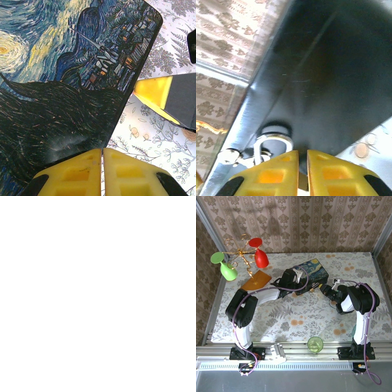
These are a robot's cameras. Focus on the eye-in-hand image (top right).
Tell me whether the padlock located at <270, 142> is left or right of the end effector.
=> Left
How far is the padlock located at <270, 142> beyond where the jaws currently end, along the gripper axis?
=> 0.016 m
